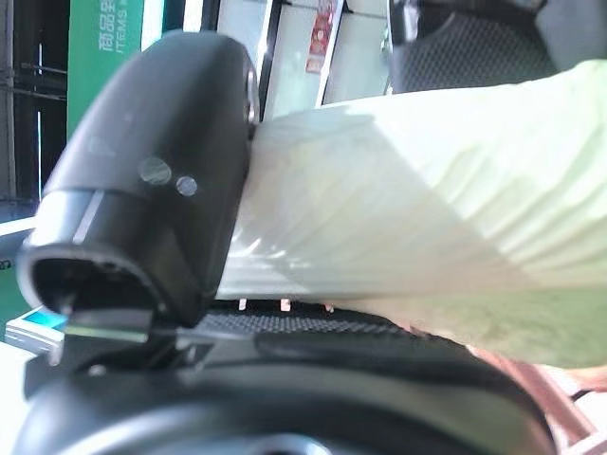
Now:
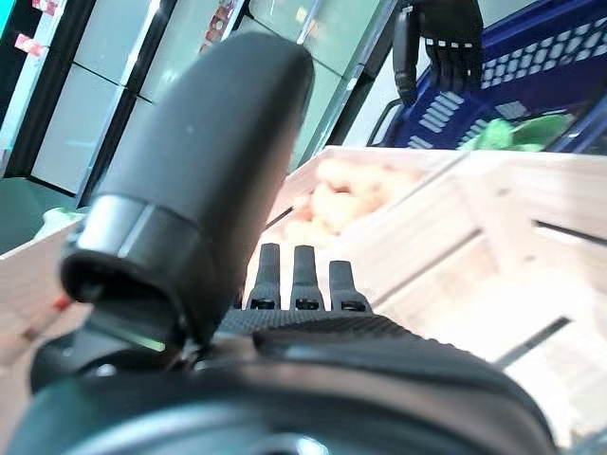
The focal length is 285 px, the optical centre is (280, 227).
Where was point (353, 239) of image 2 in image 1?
out of view
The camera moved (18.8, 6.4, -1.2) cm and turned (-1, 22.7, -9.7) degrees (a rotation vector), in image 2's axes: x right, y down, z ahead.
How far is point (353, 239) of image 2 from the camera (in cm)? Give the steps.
Match in image 1: out of view, so can't triangulate
Depth by eye ≈ 27.1 cm
